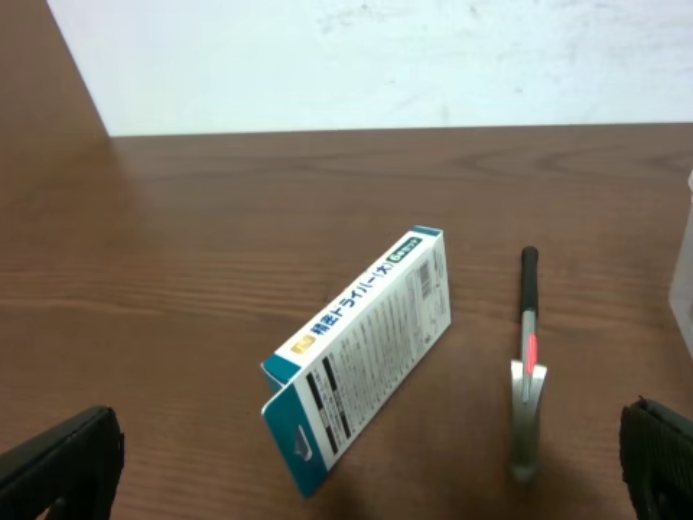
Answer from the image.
[request] Can you measure the spot at pixel [433, 153] to the spot at pixel [673, 282]? Answer in centimeters.
[reply] 30.3 centimeters
[request] Which of the spot at pixel [292, 208] and the spot at pixel [225, 49] is the camera farther from?
[reply] the spot at pixel [225, 49]
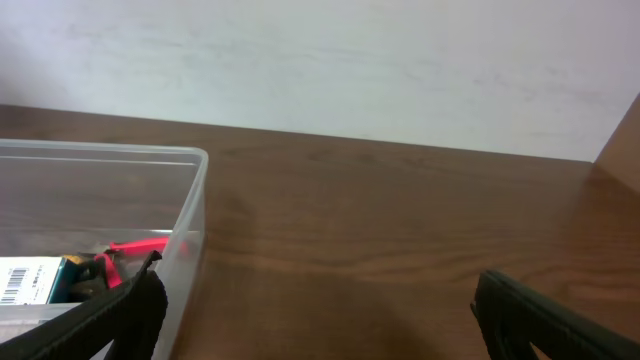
[request] Can you measure the spot at pixel [93, 308] to the spot at pixel [121, 213]? Answer in centimeters.
[reply] 32.2 centimeters
[request] Which of the spot at pixel [585, 298] and the spot at pixel [93, 308] is the camera farther from?
[reply] the spot at pixel [585, 298]
